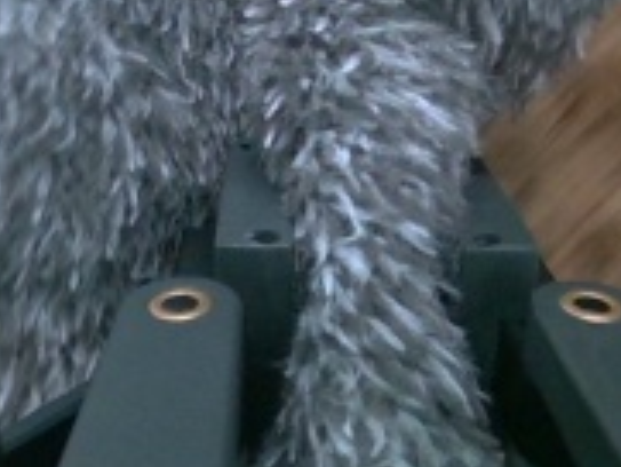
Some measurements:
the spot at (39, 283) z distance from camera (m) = 0.100
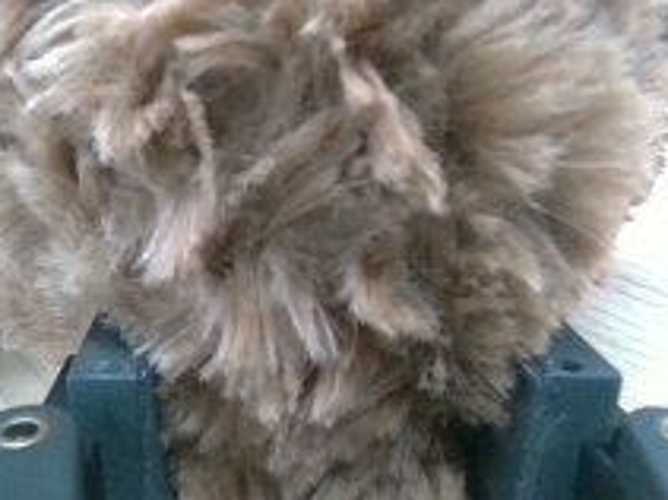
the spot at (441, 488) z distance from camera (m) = 0.081
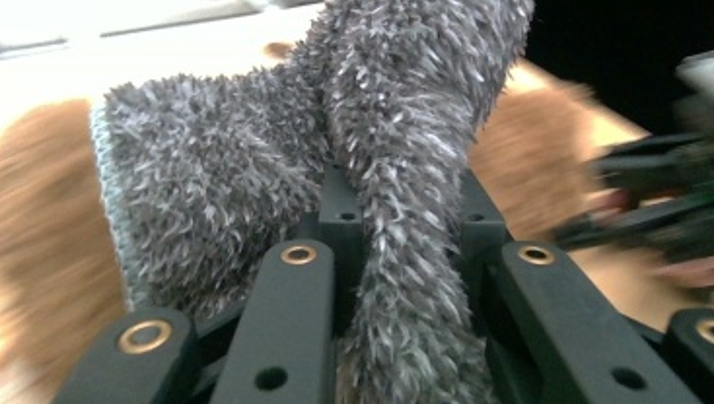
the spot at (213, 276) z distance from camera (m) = 0.103
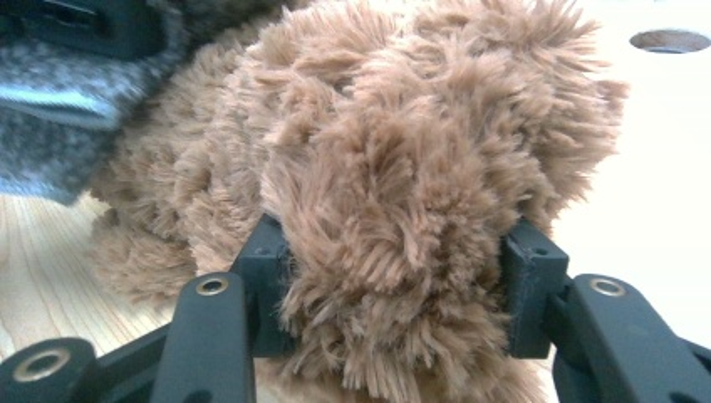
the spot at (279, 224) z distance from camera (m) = 0.083
